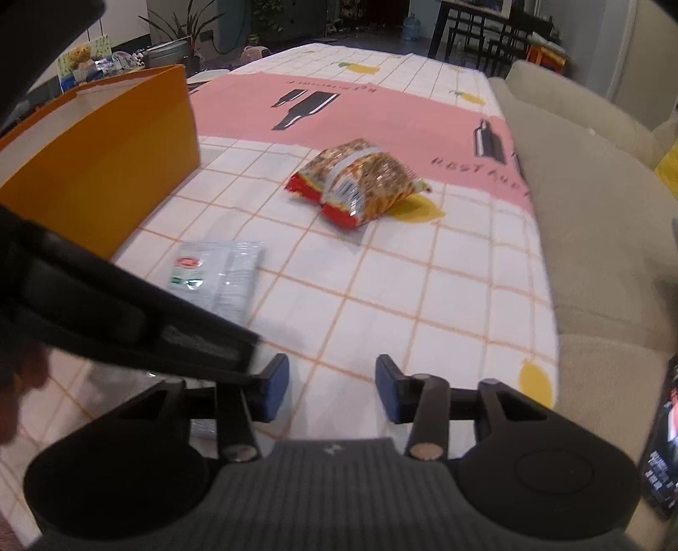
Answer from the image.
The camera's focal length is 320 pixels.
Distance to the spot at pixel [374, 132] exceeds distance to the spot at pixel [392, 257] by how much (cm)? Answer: 13.1 centimetres.
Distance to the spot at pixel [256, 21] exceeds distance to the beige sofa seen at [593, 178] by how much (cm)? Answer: 176.0 centimetres.
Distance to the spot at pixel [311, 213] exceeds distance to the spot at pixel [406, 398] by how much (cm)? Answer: 15.8 centimetres.
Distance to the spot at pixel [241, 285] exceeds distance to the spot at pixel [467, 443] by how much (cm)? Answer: 6.6 centimetres.
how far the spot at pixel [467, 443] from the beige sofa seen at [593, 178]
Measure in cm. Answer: ~48.5 centimetres
